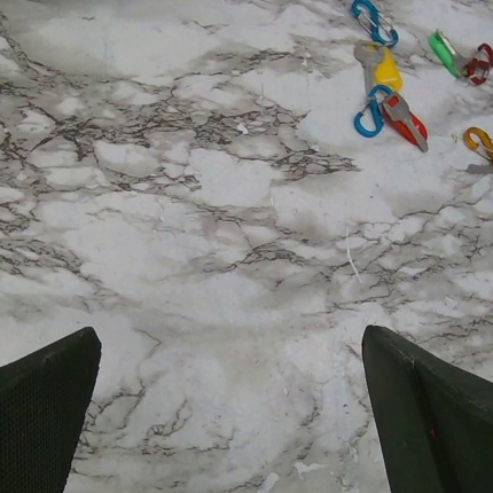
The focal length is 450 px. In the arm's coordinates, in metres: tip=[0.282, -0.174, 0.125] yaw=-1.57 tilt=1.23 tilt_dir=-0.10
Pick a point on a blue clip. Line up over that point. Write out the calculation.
Blue clip: pixel (380, 23)
Where the gripper would land: (180, 378)
Offset right in the image ≈ 0.155 m
Offset up in the image ≈ 0.305 m
Image right, in the arm's axes = (cos(yaw), sin(yaw)) = (cos(-1.57), sin(-1.57)) = (0.001, -1.000)
Image up, in the arm's axes = (-sin(yaw), cos(yaw)) = (1.000, 0.001)
Move = offset right * image right + offset up * image up = 0.155 * (0.001, -1.000) + 0.305 * (1.000, 0.001) = (0.305, -0.155) m
Target = tip + move = (0.282, -0.174) + (0.305, -0.155) = (0.587, -0.329) m
Distance to move = sqrt(0.305^2 + (-0.155)^2) = 0.342 m
Lined up before moving (within 0.02 m)? 0.342 >= 0.02, so no
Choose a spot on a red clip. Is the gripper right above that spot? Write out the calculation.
Red clip: pixel (482, 62)
Where the gripper would land: (180, 378)
Offset right in the image ≈ 0.254 m
Offset up in the image ≈ 0.285 m
Image right, in the arm's axes = (cos(yaw), sin(yaw)) = (cos(-1.57), sin(-1.57)) = (0.001, -1.000)
Image up, in the arm's axes = (-sin(yaw), cos(yaw)) = (1.000, 0.001)
Move = offset right * image right + offset up * image up = 0.254 * (0.001, -1.000) + 0.285 * (1.000, 0.001) = (0.285, -0.254) m
Target = tip + move = (0.282, -0.174) + (0.285, -0.254) = (0.567, -0.428) m
Distance to move = sqrt(0.285^2 + (-0.254)^2) = 0.382 m
Lined up (within 0.02 m)? 0.382 >= 0.02, so no
